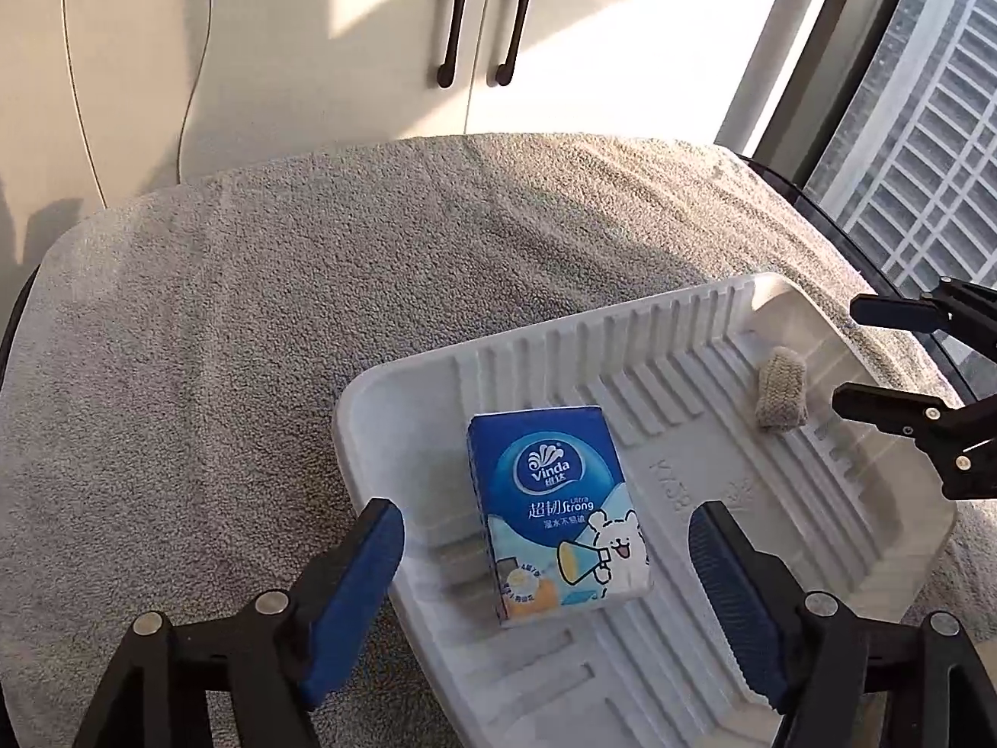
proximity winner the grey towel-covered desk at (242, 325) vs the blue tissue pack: blue tissue pack
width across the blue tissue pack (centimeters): 5.0
